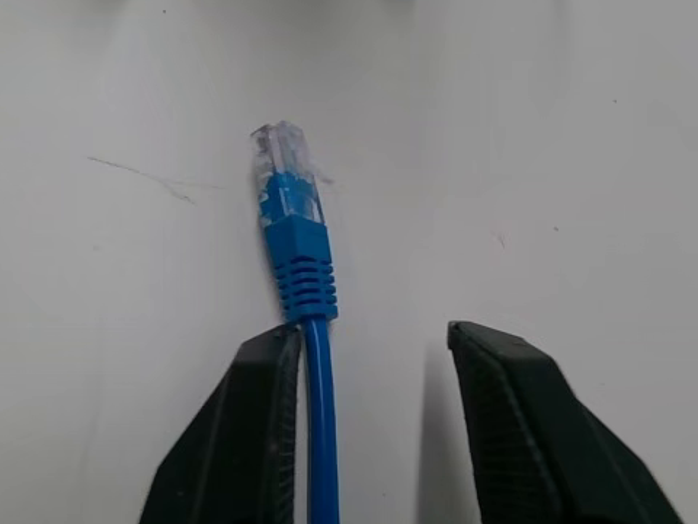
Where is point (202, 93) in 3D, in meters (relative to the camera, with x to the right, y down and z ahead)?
(-0.034, -0.039, 0.135)

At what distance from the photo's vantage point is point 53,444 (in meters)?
0.096

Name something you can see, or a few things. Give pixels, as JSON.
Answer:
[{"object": "blue cable", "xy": [298, 252]}]

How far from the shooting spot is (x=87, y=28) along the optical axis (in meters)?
0.135

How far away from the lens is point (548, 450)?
2.53 inches

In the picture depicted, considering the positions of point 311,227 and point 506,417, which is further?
point 311,227

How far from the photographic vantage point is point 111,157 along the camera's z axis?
0.398 ft

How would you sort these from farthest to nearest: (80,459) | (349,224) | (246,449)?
(349,224) → (80,459) → (246,449)

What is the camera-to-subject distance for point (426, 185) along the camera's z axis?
0.447 feet

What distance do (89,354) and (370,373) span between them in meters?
0.053

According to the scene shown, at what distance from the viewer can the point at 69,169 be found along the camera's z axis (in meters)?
0.117

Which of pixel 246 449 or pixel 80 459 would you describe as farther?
pixel 80 459

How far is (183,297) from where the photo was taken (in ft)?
0.371

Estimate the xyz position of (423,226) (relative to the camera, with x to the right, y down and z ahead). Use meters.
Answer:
(0.017, -0.008, 0.130)

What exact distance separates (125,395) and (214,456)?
0.046 meters

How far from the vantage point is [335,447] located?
0.098m

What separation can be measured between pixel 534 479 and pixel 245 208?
8.1 centimetres

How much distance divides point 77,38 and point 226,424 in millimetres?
108
